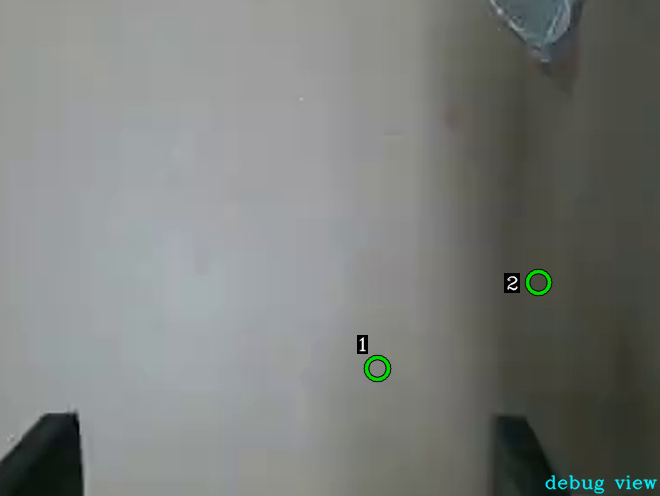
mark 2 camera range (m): 0.61
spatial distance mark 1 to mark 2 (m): 0.16
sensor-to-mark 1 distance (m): 0.64
